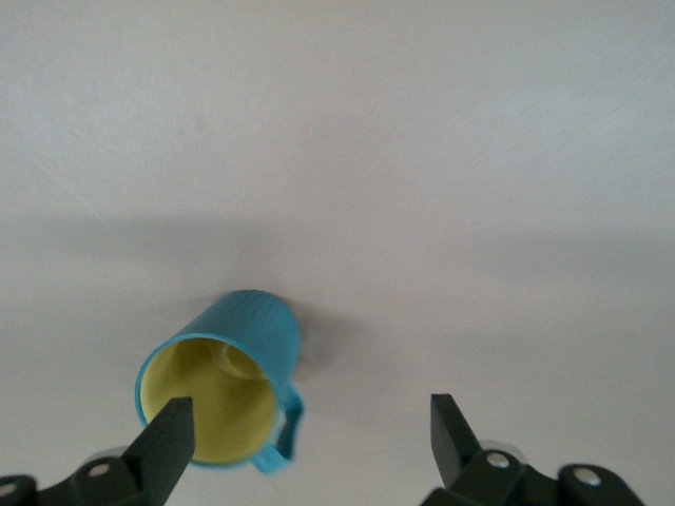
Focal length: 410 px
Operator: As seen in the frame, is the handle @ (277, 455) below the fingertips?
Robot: yes
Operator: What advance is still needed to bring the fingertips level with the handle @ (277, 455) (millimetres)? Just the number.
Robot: 98
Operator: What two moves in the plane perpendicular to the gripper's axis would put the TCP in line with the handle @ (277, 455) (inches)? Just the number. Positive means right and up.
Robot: (-1.2, -3.4)
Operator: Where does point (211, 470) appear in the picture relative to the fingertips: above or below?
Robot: below
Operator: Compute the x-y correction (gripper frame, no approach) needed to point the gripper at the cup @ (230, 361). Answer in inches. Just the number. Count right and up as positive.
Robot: (-2.7, -1.4)
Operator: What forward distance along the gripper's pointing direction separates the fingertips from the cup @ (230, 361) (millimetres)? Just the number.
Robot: 136
